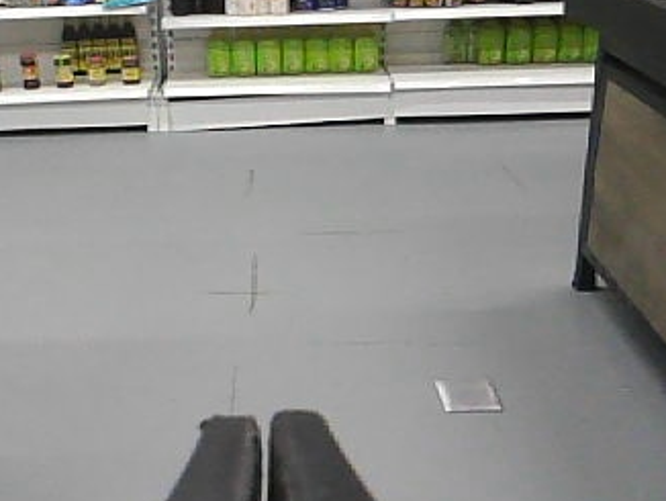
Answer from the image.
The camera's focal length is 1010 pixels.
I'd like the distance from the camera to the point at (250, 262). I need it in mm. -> 2711 mm
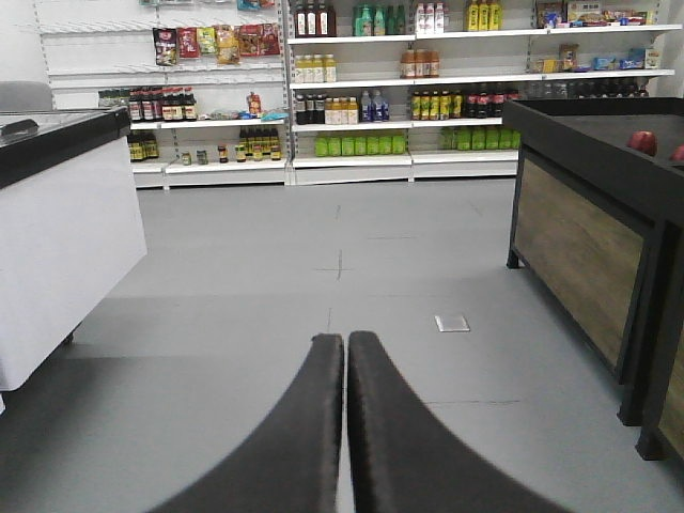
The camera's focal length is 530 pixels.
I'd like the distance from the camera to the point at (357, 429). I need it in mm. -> 96 mm
